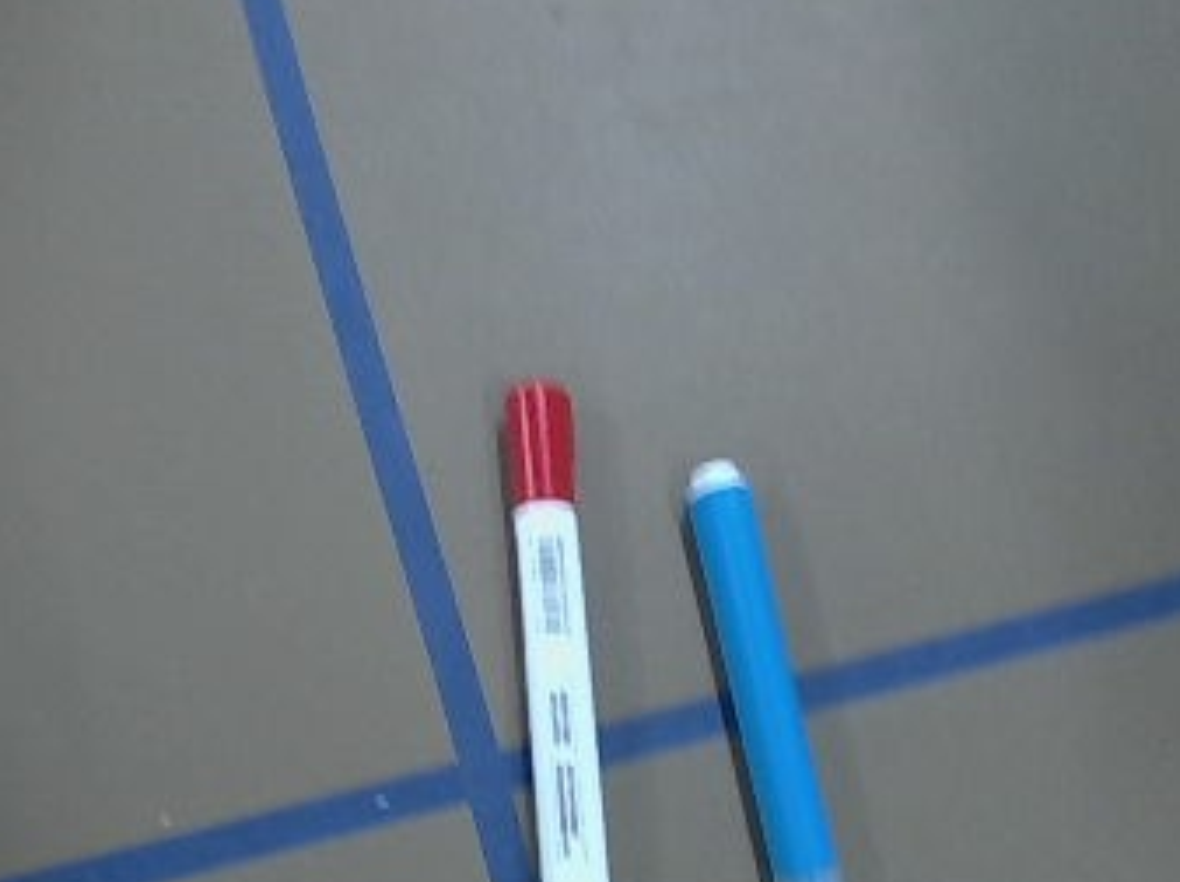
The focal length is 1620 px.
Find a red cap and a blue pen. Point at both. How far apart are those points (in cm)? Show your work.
Red cap: at (540, 418), depth ≈ 39.1 cm
Blue pen: at (719, 498), depth ≈ 38.8 cm
Offset in the image plane ≈ 4.7 cm
Depth offset = 39.1 - 38.8 = 0.3 cm
Total distance = sqrt(offset in the image plane^2 + depth offset^2) = sqrt(4.7^2 + 0.3^2) = 4.7 cm
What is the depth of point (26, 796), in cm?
37.4
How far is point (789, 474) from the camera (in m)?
0.405
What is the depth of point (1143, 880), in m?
0.387
